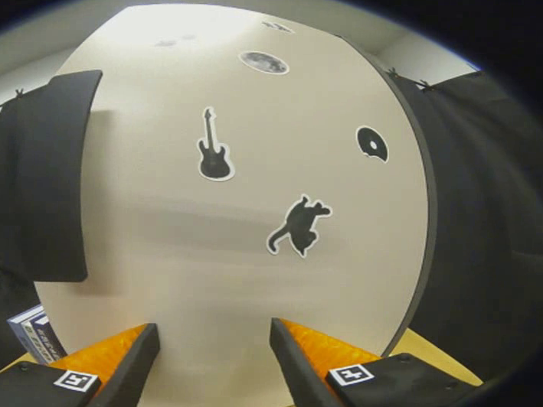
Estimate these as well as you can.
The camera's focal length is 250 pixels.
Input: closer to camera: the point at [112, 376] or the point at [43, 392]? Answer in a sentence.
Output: I'd say the point at [43, 392].
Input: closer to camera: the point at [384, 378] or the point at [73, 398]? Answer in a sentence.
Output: I'd say the point at [73, 398].
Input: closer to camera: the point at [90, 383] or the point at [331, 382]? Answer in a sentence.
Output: I'd say the point at [90, 383].
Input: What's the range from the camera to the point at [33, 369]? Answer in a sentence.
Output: The point at [33, 369] sits about 3.9 cm away.
